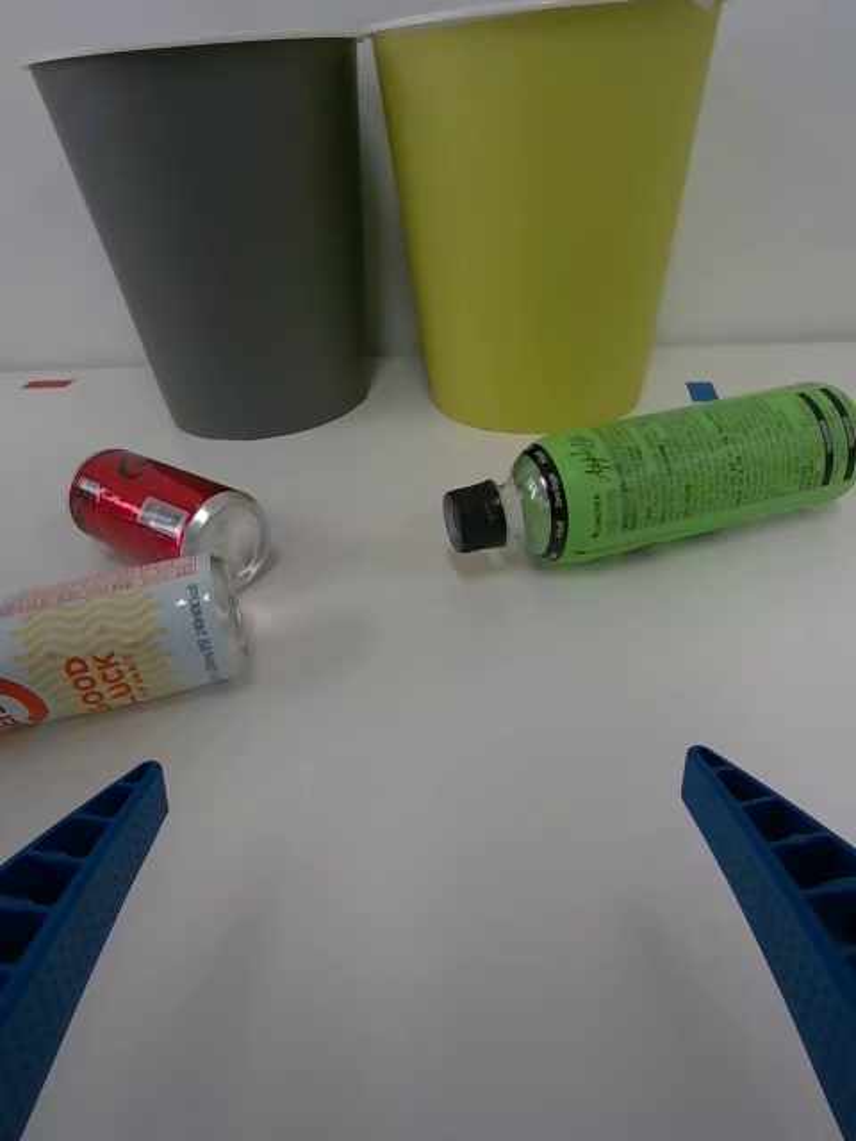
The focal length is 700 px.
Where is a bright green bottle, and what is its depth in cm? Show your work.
Position in the image: (669, 473)
Edges: (638, 415), (668, 544)
Size in the image = sqrt((668 - 638)^2 + (544 - 415)^2) = 132 px
Real size: about 6.3 cm
Depth = focal length * real size / size in the image = 700 * 6.3 / 132 = 33.4 cm
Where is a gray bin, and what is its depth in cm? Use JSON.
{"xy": [234, 234], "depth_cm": 42.0}
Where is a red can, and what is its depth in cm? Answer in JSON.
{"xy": [164, 512], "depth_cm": 33.0}
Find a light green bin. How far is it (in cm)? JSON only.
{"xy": [537, 216], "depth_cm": 38.6}
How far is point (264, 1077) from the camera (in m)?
0.177
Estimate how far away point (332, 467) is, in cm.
45.7
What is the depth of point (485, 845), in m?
0.226
